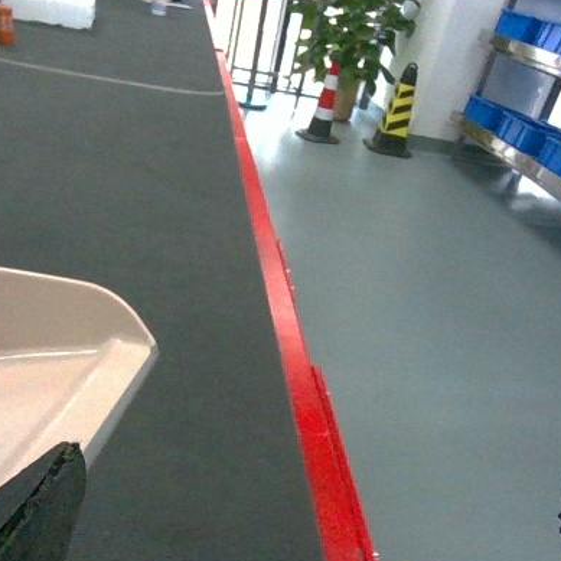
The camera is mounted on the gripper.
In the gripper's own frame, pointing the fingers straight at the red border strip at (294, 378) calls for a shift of 1.0 centimetres right and 24.8 centimetres down.
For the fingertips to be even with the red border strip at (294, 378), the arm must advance 36.2 centimetres.
